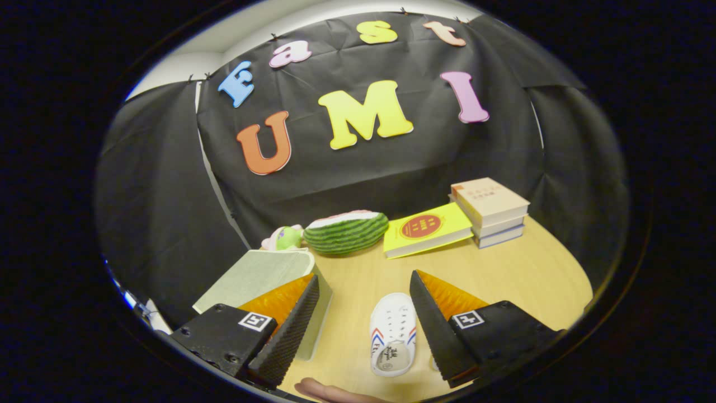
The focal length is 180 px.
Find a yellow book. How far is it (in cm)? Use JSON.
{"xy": [427, 229], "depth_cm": 55.3}
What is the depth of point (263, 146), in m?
0.798
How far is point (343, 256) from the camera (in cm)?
61.5
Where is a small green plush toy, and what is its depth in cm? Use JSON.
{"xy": [285, 238], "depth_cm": 64.1}
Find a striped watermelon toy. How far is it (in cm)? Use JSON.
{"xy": [346, 232], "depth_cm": 57.4}
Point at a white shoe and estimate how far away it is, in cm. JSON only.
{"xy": [393, 334], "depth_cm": 22.6}
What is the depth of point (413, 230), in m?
0.582
